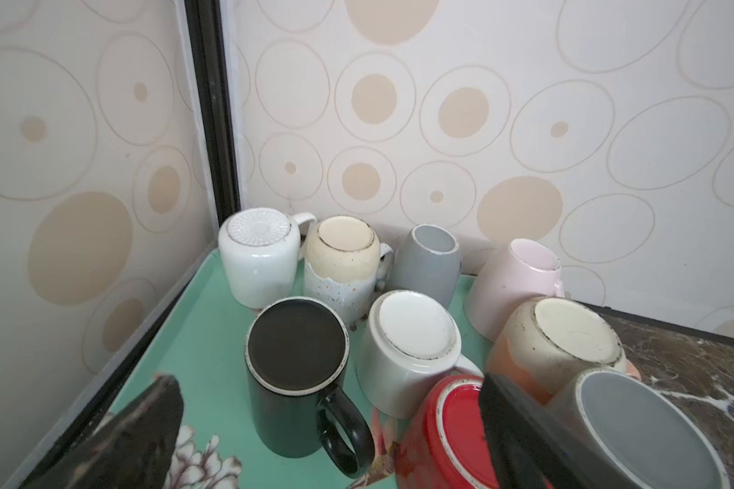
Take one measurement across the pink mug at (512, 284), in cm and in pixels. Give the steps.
Actual size ~ 11.9 cm
Edge pixels: (466, 315), (556, 256)
Apparent size = sqrt((556 - 466)**2 + (315 - 256)**2) = 108 px
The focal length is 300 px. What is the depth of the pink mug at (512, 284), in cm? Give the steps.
Depth = focal length * actual size / apparent size = 300 * 11.9 / 108 = 33.1 cm
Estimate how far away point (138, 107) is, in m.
0.317
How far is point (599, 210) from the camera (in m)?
0.396
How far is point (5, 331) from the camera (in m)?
0.237
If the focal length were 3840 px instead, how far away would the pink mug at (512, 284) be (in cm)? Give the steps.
Depth = focal length * actual size / apparent size = 3840 * 11.9 / 108 = 423.1 cm
